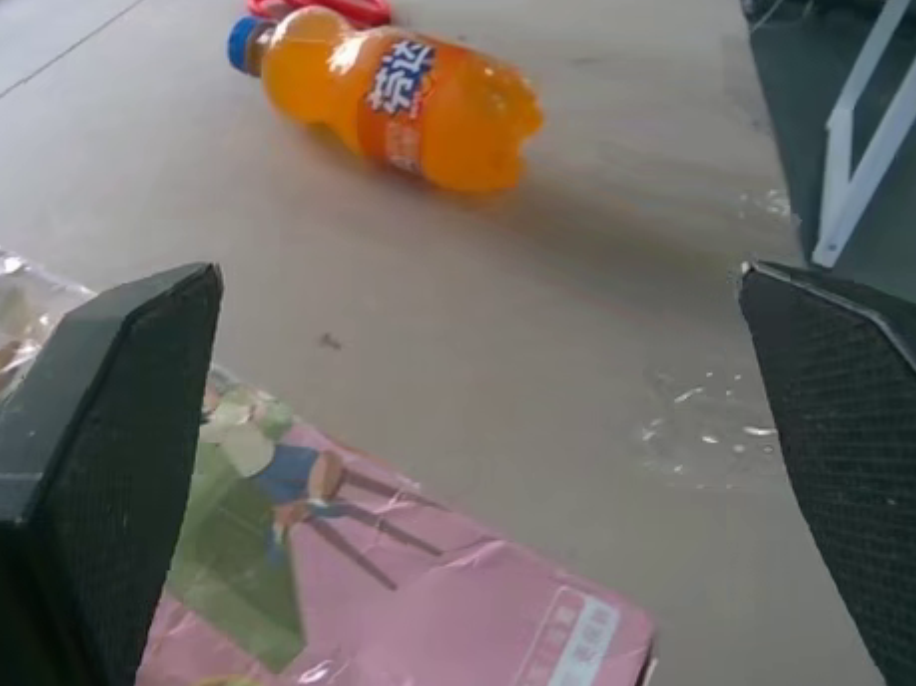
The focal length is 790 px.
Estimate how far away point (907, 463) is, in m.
0.07
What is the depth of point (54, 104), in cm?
38.6
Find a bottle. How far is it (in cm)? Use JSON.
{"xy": [432, 110], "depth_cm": 30.9}
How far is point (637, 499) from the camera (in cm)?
23.2
